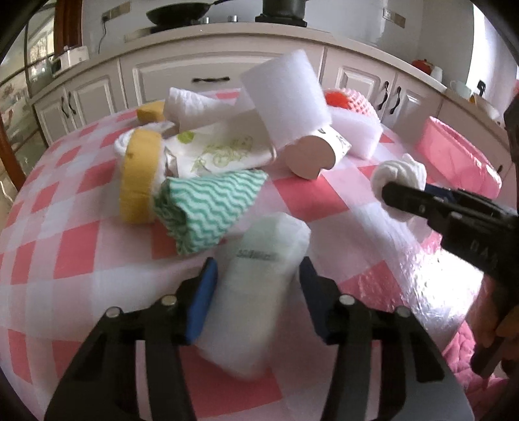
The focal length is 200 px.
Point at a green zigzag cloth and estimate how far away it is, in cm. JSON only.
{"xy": [199, 209], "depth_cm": 10.4}
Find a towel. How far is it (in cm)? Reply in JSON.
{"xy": [409, 173], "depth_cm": 11.8}
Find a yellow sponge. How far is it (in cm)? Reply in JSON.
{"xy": [143, 167], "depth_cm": 11.1}
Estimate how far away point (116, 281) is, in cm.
11.3
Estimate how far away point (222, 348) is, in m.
0.081
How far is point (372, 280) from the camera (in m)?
0.128
